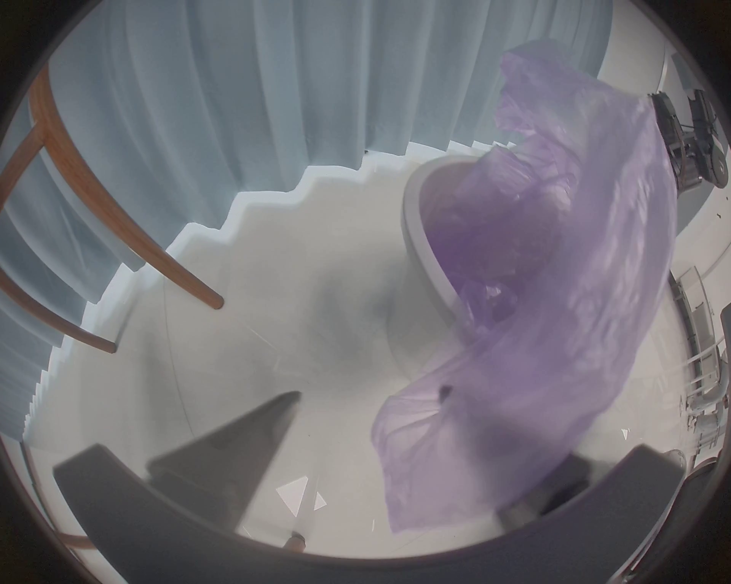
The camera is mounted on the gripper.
depth to point <213, 347>	290 mm.
distance from camera to point <365, 473>	222 mm.
which farther point <353, 290> or point <252, 375>	Point <353, 290>.
distant one of point <411, 134>, point <249, 408>	Point <411, 134>.
point <397, 176> camera distance	546 mm.
point <213, 347> / point <397, 176> distance	637 mm.
